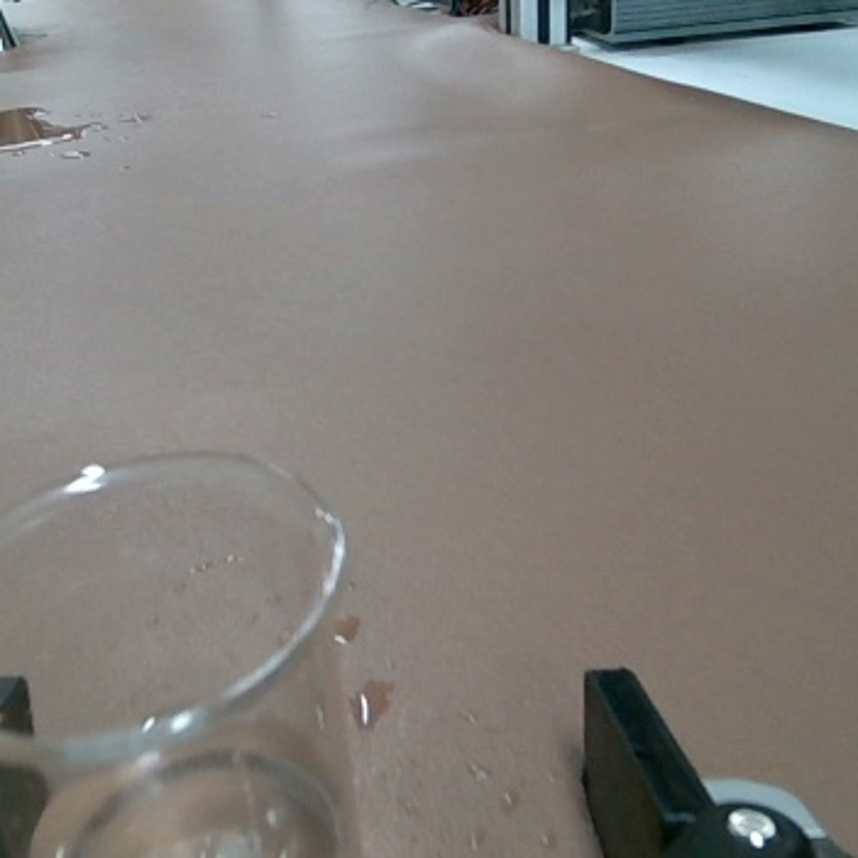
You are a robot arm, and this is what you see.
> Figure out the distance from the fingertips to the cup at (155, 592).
48 mm
